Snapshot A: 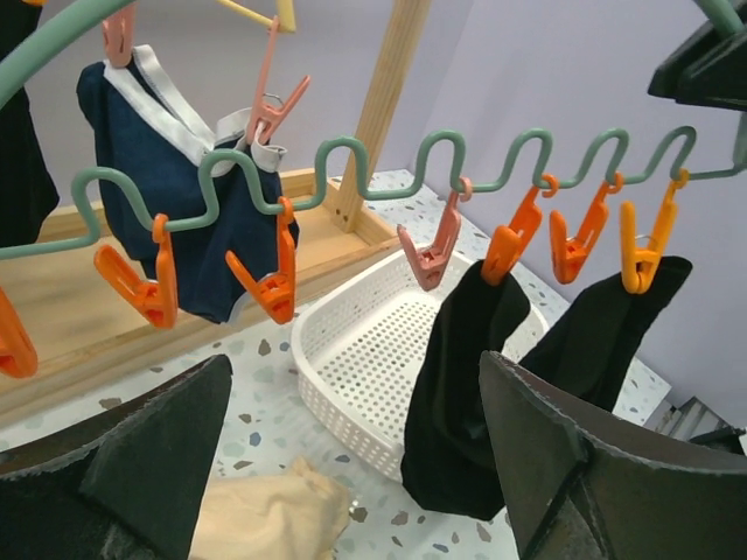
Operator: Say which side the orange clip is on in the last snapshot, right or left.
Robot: left
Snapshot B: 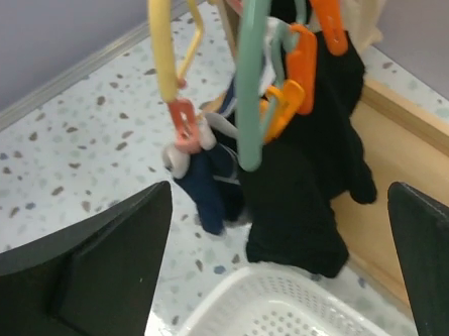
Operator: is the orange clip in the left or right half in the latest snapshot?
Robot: right
